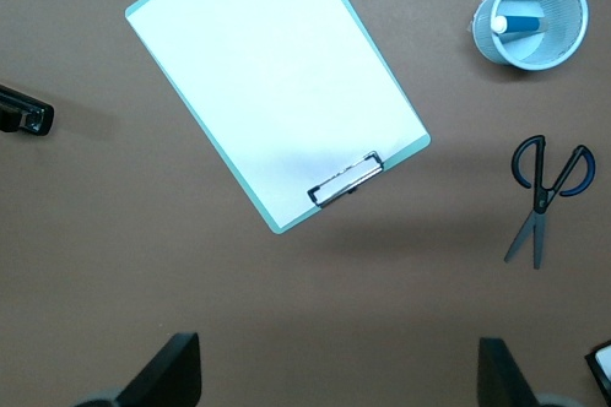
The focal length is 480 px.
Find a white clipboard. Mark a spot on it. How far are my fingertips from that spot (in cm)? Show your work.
Where the fingertips would meet: at (343, 348), depth ≈ 16.4 cm
White clipboard: at (255, 33), depth ≈ 53.1 cm
Forward = object depth − fingertip depth = 53.1 − 16.4 = 36.7 cm
Right of the fingertips ≈ -12.3 cm
Down from the fingertips ≈ -22.0 cm
Distance = √(forward² + right² + down²) = √(36.7² + (-12.3)² + (-22.0)²) = 44.5 cm
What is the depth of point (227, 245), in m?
0.584
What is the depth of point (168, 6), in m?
0.527
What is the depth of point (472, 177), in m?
0.562
